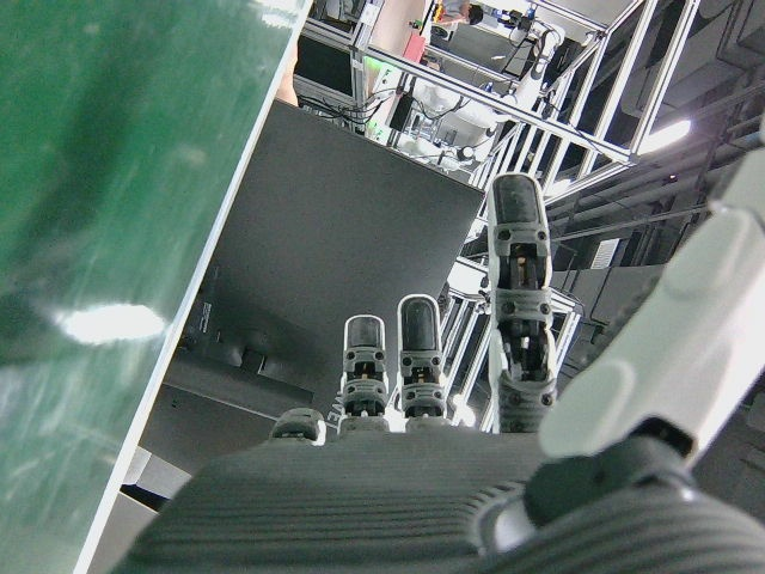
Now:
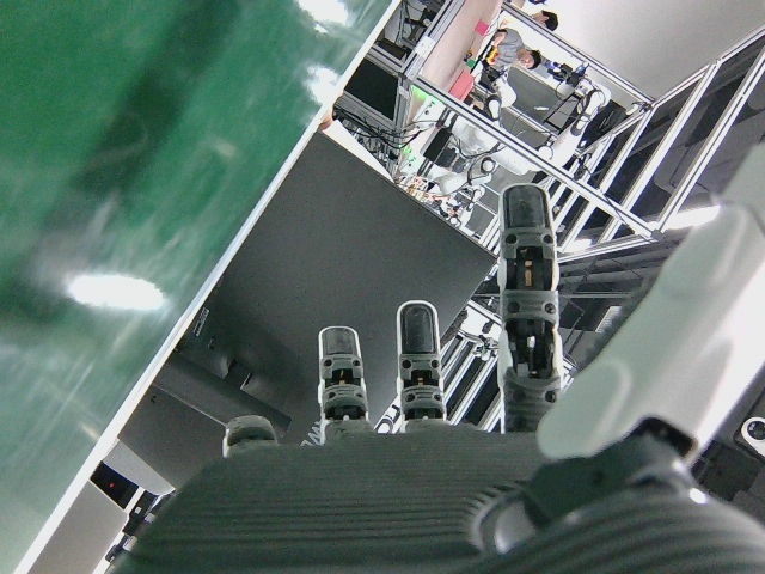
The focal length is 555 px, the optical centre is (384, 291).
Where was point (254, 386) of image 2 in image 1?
[270, 369]
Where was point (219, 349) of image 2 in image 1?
[228, 341]
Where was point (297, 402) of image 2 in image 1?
[316, 377]
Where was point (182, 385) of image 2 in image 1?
[200, 382]
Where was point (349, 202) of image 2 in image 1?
[328, 167]
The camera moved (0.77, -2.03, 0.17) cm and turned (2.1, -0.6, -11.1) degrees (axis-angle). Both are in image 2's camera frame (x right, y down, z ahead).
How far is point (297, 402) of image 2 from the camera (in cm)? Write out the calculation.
Match in image 1: (316, 377)
Lens distortion: small
Without the rotation = (316, 377) rotated by (-2.1, 0.6, 11.1) degrees = (304, 383)
Parallax in y = 383 - 402 = -19 px
Pixels from centre = 383 - 291 = 92 px
Depth = (focal length * move down - pixels from centre * move ahead) / parallax = (555 * (-2.03) - 92 * 0.17) / (-19) = (-1126.65 - 15.64) / (-19) = -1142.29 / (-19) = 60.1 cm
